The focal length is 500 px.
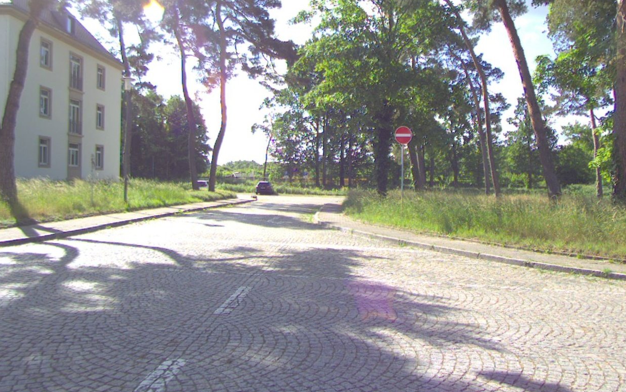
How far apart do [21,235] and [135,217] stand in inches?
232

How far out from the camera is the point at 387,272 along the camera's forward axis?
8227 mm

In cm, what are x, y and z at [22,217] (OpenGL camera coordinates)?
(-837, -58, -1438)

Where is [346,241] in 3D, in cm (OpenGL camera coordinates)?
(83, -107, -1251)

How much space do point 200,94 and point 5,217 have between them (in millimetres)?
29706

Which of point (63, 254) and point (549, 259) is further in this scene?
point (549, 259)

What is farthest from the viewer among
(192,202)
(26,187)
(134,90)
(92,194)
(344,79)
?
(134,90)

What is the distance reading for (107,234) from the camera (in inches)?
497

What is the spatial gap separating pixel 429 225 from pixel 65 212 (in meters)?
11.8

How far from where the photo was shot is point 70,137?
134ft

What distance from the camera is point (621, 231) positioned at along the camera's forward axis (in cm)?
1103

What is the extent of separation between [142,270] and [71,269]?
1030 mm

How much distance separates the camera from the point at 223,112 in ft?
126

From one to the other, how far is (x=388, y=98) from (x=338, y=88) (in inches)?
89.7

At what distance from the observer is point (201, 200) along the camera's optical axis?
1113 inches

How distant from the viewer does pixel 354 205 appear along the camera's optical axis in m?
21.3

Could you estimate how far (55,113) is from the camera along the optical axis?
1521 inches

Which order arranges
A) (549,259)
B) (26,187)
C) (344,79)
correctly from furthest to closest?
(344,79)
(26,187)
(549,259)

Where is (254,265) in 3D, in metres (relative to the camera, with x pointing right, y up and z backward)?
(-1.01, -1.13, -8.57)

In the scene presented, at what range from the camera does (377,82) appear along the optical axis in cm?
1897

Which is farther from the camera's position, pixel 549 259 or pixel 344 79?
pixel 344 79

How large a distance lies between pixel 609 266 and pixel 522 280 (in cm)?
266

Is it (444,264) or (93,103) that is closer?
(444,264)
